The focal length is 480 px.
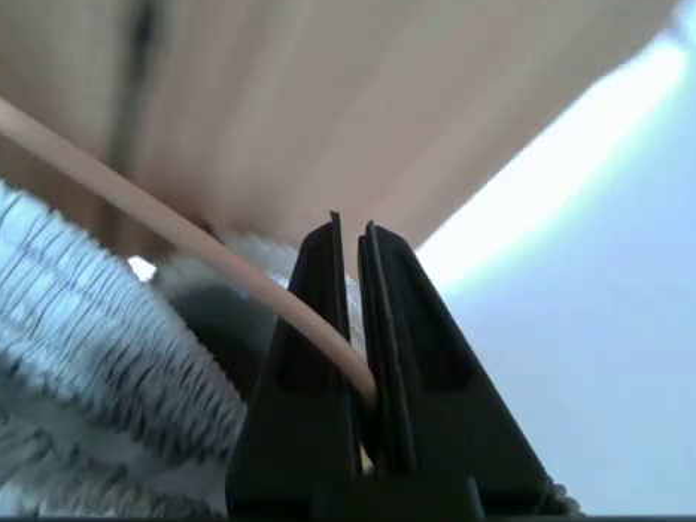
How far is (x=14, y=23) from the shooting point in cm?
60.1

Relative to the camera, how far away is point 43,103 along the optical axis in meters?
0.72

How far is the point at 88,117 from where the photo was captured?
767 mm

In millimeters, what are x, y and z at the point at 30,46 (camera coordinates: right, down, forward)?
(-441, -297, 636)

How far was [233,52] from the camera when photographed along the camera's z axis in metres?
0.74

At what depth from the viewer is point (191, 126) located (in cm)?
84.0

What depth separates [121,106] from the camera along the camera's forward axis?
0.77 metres

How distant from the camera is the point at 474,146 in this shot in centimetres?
103.5

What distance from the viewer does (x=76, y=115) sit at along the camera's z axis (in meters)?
0.76

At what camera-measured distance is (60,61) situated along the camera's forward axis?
0.67m

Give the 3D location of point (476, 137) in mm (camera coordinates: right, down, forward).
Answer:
(260, -253, 1014)
